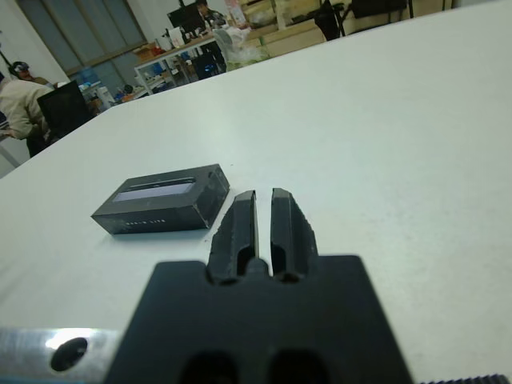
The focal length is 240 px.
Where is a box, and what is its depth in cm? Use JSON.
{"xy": [161, 204], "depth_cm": 18.7}
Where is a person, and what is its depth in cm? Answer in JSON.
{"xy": [20, 96], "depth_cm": 157.0}
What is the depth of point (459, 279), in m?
0.105
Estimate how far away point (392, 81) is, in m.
0.285
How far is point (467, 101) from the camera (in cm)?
20.6
